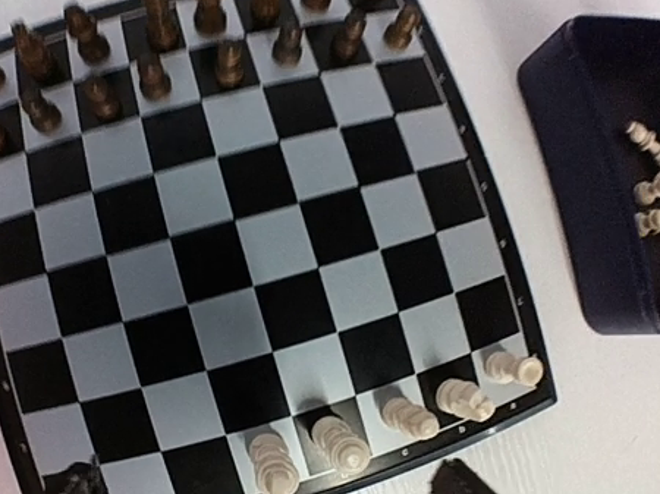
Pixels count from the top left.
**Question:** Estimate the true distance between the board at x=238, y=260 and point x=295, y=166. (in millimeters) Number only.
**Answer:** 54

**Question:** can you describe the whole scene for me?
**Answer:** a black and white checkered chessboard sits on a white surface, with dark brown pieces lined up along the far side and a few cream pieces along the near edge. to the right there's a dark navy open box with some more cream pieces inside. the middle of the board is empty.

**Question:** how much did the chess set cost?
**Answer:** can't tell from the photo

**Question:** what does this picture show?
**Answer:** a chessboard partly set up with brown and cream pieces, next to a dark box holding more cream pieces.

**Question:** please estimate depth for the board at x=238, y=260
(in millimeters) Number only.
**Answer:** 229

